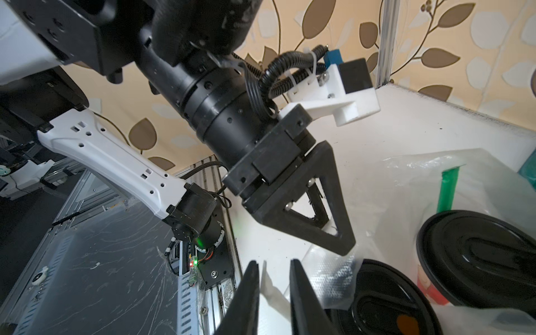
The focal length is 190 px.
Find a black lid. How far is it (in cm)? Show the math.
Pixel: (477, 255)
Endpoints: (472, 306), (485, 215)
Apparent span = sqrt((485 - 472)^2 + (306 - 215)^2) = 92 px
Physical span ≈ 7.4 cm
Depth = focal length * physical span / apparent span = 190 * 7.4 / 92 = 15.3 cm
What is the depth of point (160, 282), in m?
0.410
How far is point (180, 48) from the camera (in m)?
0.115
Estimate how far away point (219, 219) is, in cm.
46.8
